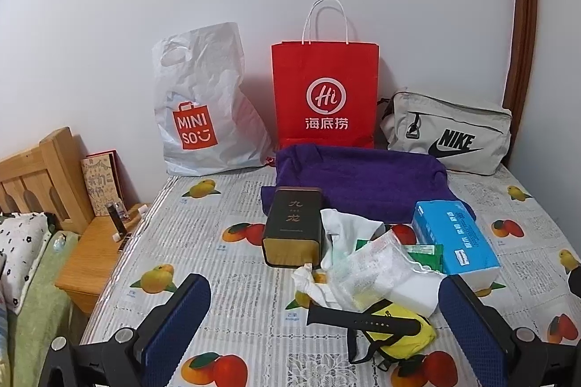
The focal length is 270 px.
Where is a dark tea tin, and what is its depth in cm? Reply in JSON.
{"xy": [292, 227], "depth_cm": 37.0}
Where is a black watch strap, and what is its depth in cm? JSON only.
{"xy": [356, 319], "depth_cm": 29.2}
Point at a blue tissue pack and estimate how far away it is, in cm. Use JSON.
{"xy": [457, 236], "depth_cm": 36.0}
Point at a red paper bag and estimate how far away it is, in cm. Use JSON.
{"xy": [326, 94], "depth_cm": 55.9}
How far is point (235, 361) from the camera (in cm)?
26.6
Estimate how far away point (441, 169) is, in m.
0.549
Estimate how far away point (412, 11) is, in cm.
56.4
